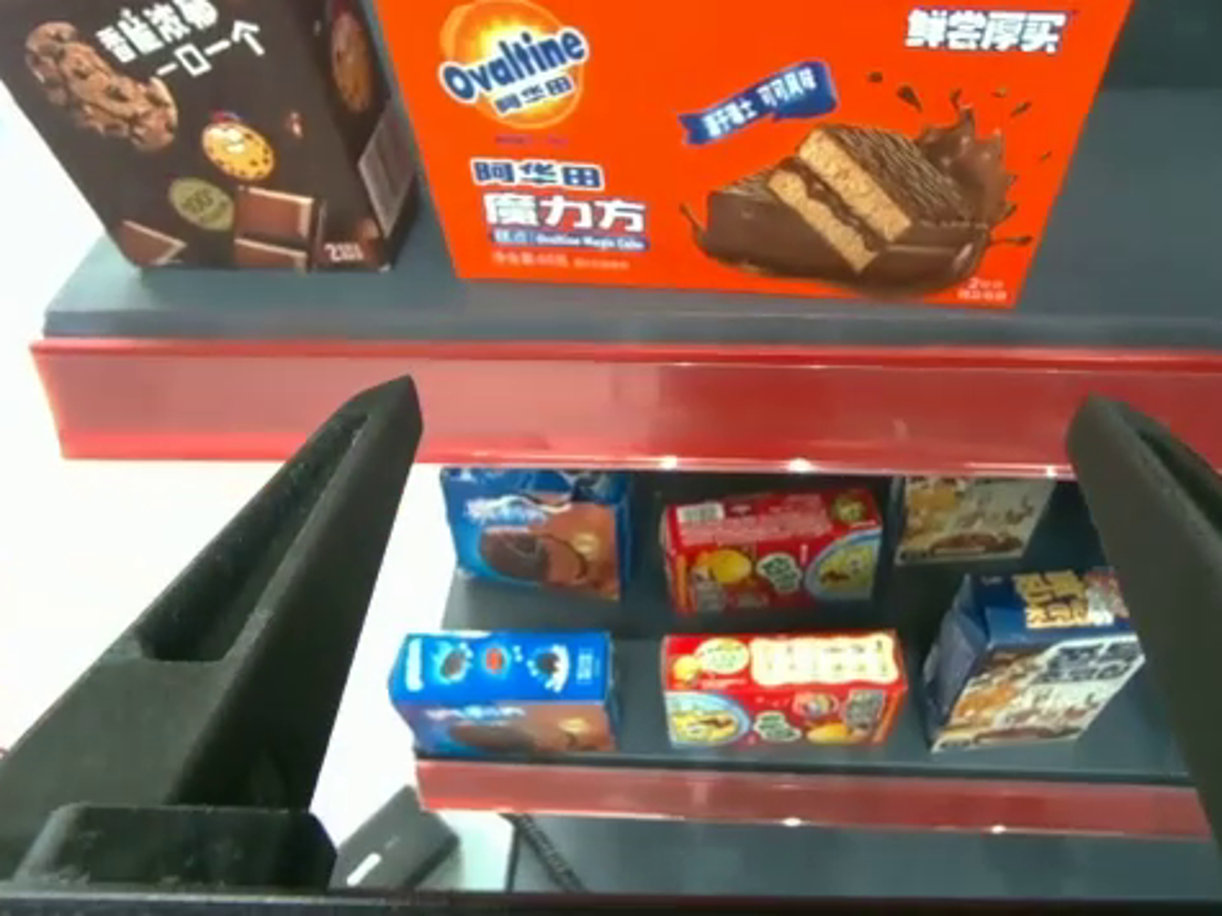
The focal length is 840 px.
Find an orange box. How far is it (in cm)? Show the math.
Position in the image: (739, 145)
Edge pixels: (420, 149), (1074, 149)
Size in pixels = 1074 - 420 = 654 px
True size ≈ 15.7 cm
Depth = focal length * true size / size in pixels = 840 * 15.7 / 654 = 20.2 cm
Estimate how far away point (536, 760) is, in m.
0.520
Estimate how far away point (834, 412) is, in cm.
23.0
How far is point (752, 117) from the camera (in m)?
0.194
